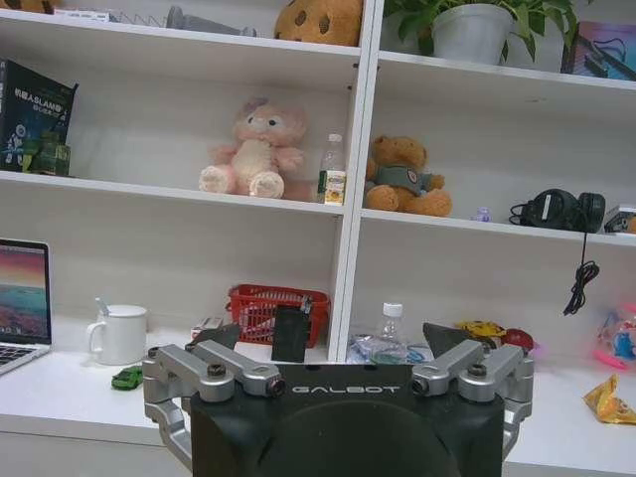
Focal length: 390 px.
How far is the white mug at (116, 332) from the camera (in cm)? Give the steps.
Physical span ≈ 10.8 cm
Endpoints: (116, 305), (116, 364)
Span in the image = 364 − 305 = 59 px
Distance from the camera = focal length × physical span / span in the image = 390 × 10.8 / 59 = 71.4 cm
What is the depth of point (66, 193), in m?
1.060
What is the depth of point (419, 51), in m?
1.004
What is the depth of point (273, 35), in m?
1.045
